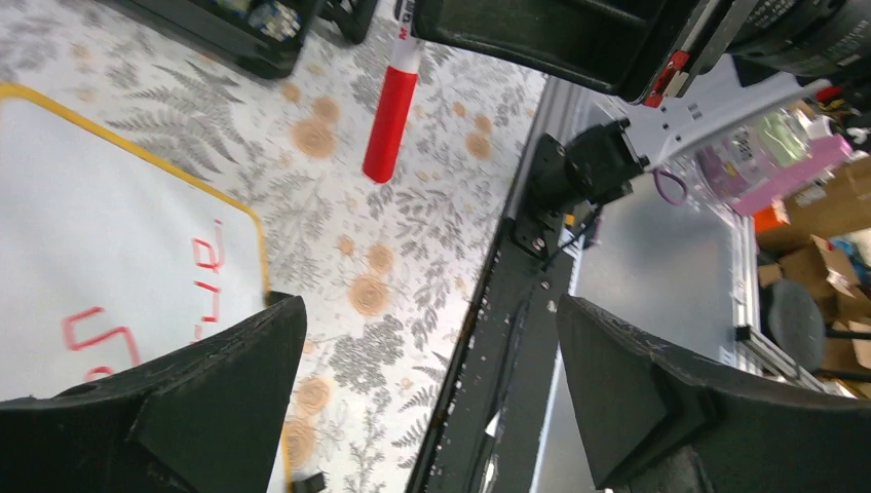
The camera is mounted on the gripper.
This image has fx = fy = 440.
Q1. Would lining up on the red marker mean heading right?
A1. nope

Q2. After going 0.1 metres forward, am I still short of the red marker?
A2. nope

